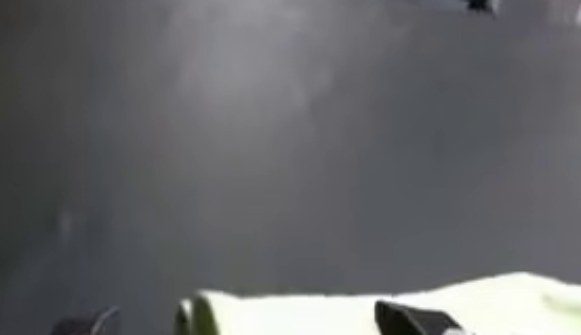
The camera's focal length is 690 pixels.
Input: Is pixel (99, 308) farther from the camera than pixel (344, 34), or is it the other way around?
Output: Pixel (344, 34) is deeper.
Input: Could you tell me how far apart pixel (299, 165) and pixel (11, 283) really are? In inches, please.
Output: Just about 6.2 inches.
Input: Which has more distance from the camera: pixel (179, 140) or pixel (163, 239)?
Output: It would be pixel (179, 140).
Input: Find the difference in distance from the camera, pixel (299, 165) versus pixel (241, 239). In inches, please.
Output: by 2.2 inches
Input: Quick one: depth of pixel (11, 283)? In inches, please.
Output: Maybe 9.7 inches.
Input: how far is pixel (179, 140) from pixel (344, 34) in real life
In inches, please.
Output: Estimated: 7.6 inches.
